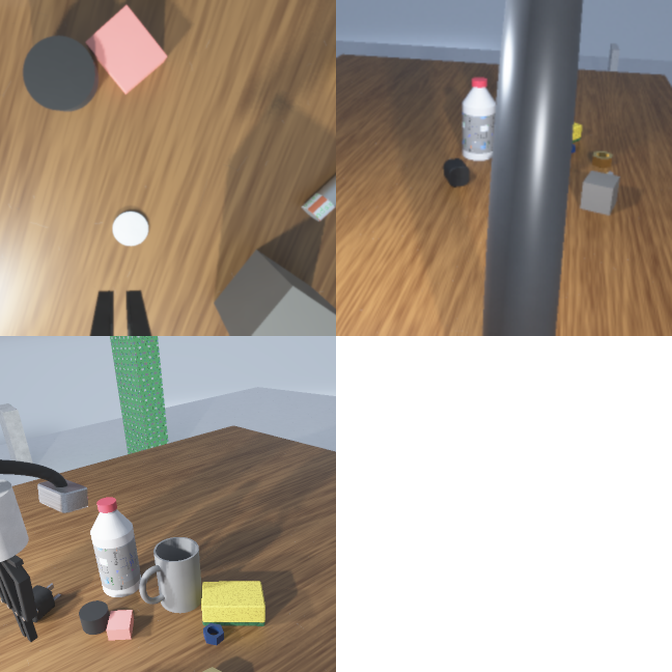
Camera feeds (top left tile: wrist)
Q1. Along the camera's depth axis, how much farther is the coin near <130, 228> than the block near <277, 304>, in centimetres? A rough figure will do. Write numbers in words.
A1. Three centimetres

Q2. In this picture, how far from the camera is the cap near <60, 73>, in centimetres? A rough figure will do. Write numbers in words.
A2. Eighteen centimetres

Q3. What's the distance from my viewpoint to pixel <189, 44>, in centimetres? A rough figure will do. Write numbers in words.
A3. Twenty-two centimetres

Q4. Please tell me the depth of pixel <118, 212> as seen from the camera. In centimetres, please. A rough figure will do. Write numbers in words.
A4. Twenty-three centimetres

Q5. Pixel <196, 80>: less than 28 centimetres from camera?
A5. Yes

